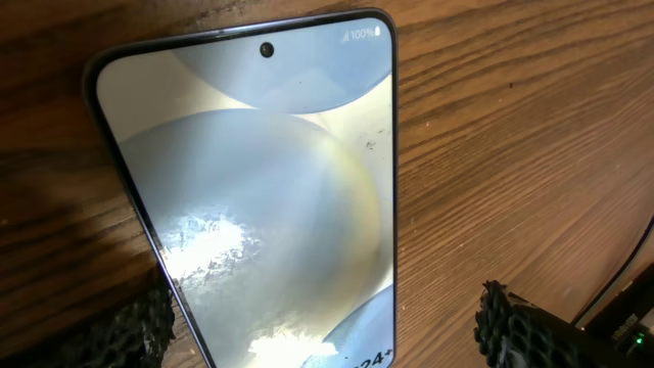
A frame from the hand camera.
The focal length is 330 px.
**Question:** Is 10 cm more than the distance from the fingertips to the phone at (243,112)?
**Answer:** Yes

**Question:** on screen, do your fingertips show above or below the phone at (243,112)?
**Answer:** Below

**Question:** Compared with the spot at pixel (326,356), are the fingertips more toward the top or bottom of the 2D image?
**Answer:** Top

